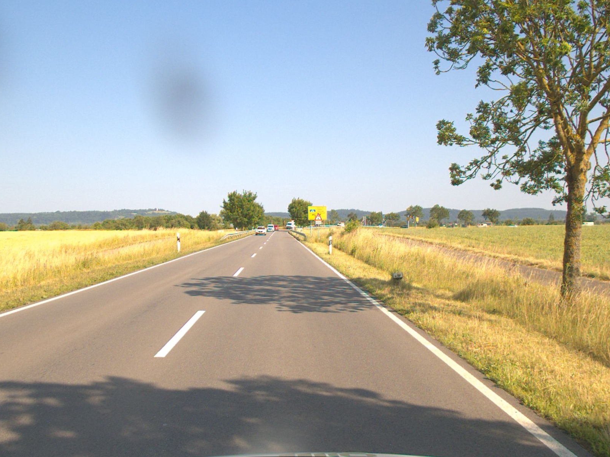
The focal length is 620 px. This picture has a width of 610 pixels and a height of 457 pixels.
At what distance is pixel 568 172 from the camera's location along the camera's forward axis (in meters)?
13.0

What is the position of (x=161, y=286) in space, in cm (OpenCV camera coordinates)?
(-369, 143, 1578)

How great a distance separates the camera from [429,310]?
443 inches

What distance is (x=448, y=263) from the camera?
2095cm

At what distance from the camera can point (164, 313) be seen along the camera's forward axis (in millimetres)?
10823

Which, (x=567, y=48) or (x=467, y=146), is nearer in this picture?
(x=567, y=48)

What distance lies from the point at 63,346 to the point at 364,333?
13.6ft

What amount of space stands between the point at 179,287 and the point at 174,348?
7.96 m

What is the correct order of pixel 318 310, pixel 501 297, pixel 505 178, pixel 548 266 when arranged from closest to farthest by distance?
pixel 318 310, pixel 505 178, pixel 501 297, pixel 548 266

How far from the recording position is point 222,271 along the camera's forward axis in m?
21.0

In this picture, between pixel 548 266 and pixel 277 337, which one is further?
pixel 548 266

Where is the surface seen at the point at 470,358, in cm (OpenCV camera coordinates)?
(195, 146, 731)

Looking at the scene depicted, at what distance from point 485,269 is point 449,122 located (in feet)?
22.8

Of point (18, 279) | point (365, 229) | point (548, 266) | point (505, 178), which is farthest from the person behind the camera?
point (365, 229)

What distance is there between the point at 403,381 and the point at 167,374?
244cm

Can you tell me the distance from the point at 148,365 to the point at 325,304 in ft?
19.8

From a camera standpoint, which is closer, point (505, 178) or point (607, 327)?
point (607, 327)

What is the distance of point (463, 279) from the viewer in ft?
58.6

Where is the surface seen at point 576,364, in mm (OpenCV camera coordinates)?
(3265, 1560, 7466)

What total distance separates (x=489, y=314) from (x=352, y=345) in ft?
14.6

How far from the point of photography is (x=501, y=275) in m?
16.2

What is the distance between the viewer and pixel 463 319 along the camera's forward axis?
1033 centimetres

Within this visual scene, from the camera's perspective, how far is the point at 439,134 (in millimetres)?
10808
